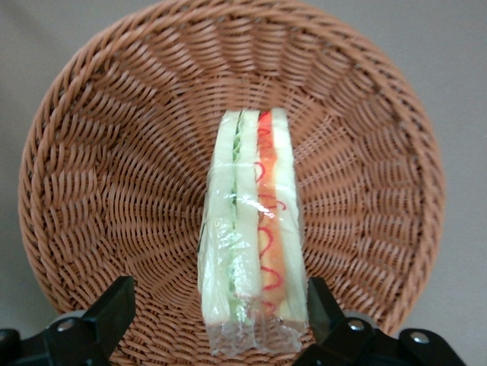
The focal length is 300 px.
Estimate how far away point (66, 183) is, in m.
0.221
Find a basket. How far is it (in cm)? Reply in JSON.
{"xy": [100, 191], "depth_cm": 24.3}
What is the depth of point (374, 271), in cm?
23.2
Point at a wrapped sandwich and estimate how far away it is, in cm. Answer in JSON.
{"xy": [254, 237], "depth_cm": 15.3}
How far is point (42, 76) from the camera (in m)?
0.237
